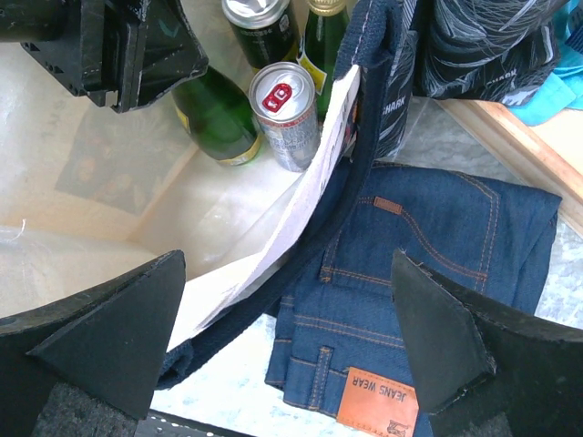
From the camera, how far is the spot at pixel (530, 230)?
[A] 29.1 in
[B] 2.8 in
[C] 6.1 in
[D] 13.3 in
D
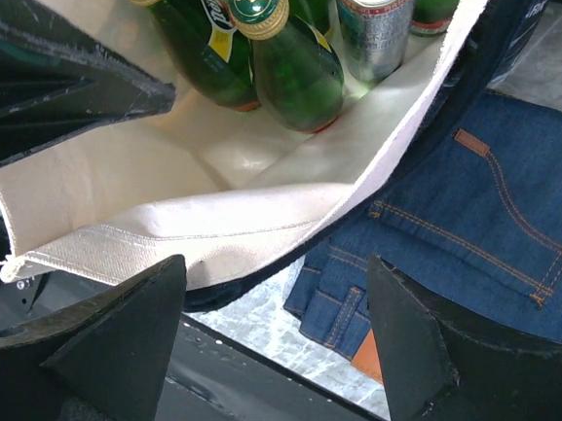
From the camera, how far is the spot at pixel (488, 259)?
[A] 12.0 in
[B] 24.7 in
A
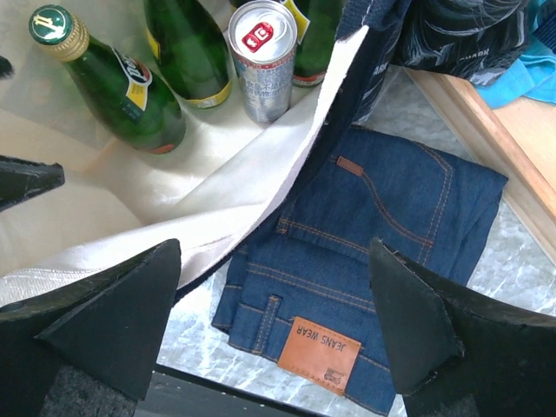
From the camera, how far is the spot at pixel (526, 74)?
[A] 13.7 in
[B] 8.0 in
A
